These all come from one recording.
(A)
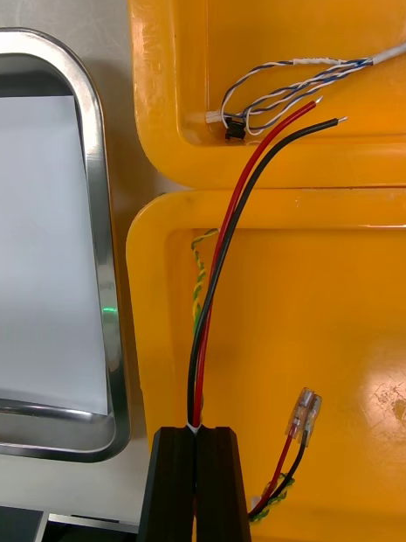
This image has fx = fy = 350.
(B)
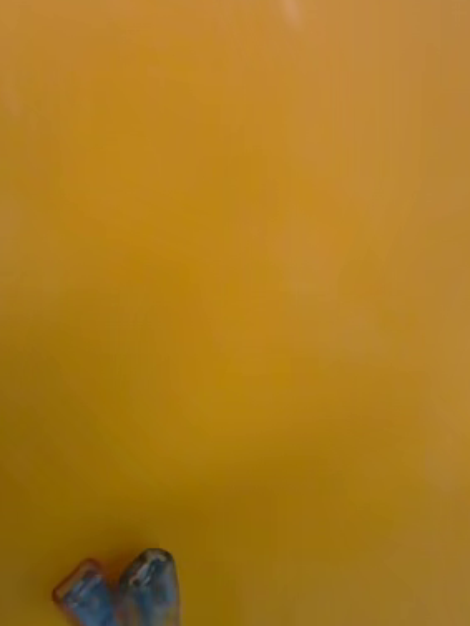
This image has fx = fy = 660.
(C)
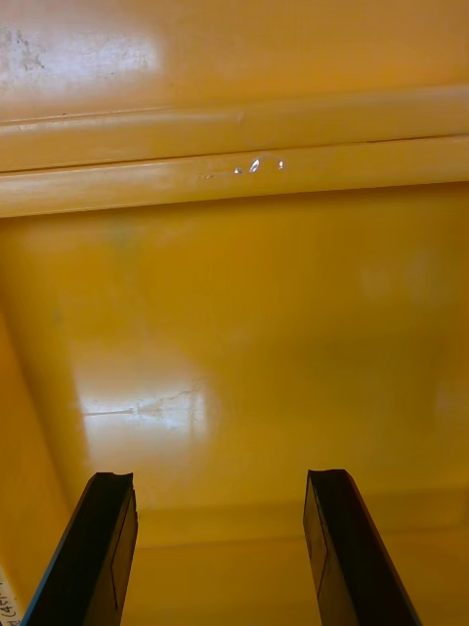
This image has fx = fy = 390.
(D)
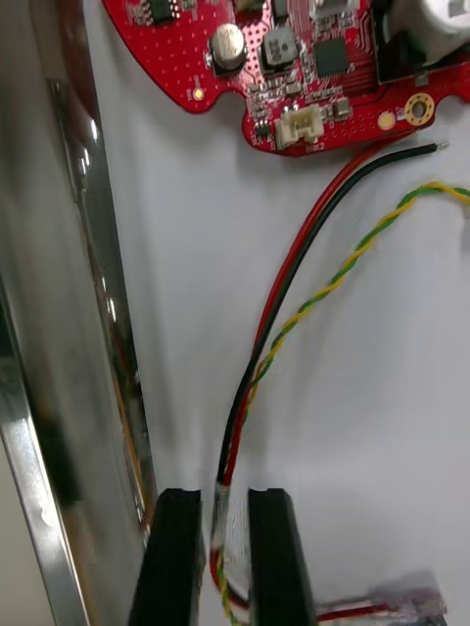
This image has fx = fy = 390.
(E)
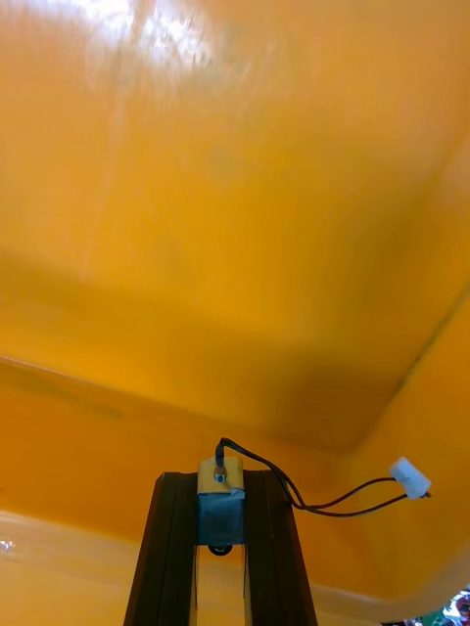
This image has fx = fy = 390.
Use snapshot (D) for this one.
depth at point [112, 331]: 11 cm
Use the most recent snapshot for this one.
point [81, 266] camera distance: 16 cm
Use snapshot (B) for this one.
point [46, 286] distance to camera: 7 cm
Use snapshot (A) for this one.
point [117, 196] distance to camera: 20 cm
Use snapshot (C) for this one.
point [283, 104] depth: 13 cm
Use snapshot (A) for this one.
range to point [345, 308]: 21 cm
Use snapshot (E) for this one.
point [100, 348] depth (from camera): 18 cm
